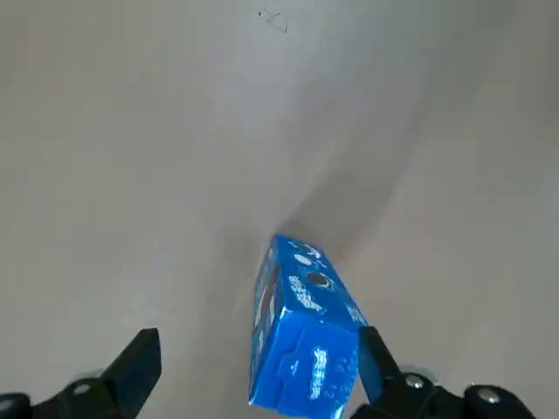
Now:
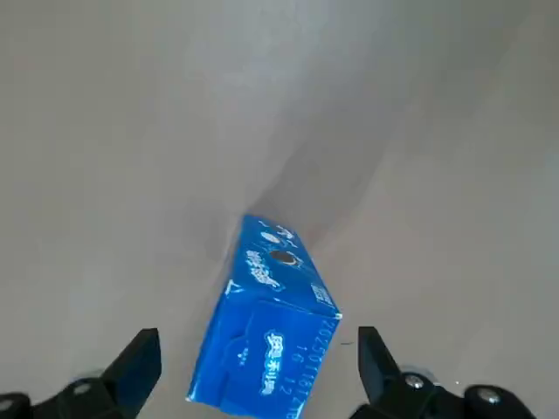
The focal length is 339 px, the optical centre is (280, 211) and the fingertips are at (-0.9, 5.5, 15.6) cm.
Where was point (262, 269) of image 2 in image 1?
[305, 294]
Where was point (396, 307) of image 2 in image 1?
[413, 314]
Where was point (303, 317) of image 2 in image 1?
[343, 335]
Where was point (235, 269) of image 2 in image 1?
[285, 295]
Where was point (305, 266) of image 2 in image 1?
[337, 287]
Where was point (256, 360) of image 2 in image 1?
[304, 371]
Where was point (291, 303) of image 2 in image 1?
[332, 324]
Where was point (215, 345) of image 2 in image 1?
[271, 359]
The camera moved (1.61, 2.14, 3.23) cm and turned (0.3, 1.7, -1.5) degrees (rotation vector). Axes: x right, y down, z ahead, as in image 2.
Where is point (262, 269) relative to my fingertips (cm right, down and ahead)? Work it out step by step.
In image 1: (305, 294)
Lens distortion: small
Corrected for the turn = (305, 294) rotated by (-0.3, -1.7, 1.5) degrees = (293, 296)
Disparity in x = 293 − 262 = 31 px
Pixels from centre = 293 − 280 = 13 px
Depth = (focal length × move right − pixels from centre × move ahead) / disparity = (339 × 1.61 − 13 × 3.23) / 31 = (545.79 − 41.99) / 31 = 503.8 / 31 = 16.3 cm
Right of the camera = (x − centre x) × depth / focal length = (262 − 280) × 16.3 / 339 = -0.9 cm
Down from the camera = (y − centre y) × depth / focal length = (269 − 211) × 16.3 / 339 = 2.8 cm
Offset = (right, down, depth) − fingertips = (-0.9, 2.8, 16.3) − (-0.9, 5.5, 15.6) = (0.0, -2.7, 0.7) cm
Would closing now pinch that exact spot? no
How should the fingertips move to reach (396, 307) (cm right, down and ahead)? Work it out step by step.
In image 1: (413, 314)
Lens distortion: small
Corrected for the turn = (413, 314) rotated by (-0.3, -1.7, 1.5) degrees = (399, 318)
Disparity in y = 318 − 307 = 11 px
Pixels from centre = 318 − 211 = 107 px
Depth = (focal length × move down − pixels from centre × move ahead) / disparity = (339 × 2.14 − 107 × 3.23) / 11 = (725.46 − 345.61) / 11 = 379.85 / 11 = 34.5 cm
Right of the camera = (x − centre x) × depth / focal length = (396 − 280) × 34.5 / 339 = 11.8 cm
Down from the camera = (y − centre y) × depth / focal length = (307 − 211) × 34.5 / 339 = 9.8 cm
Offset = (right, down, depth) − fingertips = (11.8, 9.8, 34.5) − (-0.9, 5.5, 15.6) = (12.7, 4.3, 18.9) cm
Would closing now pinch that exact spot? no
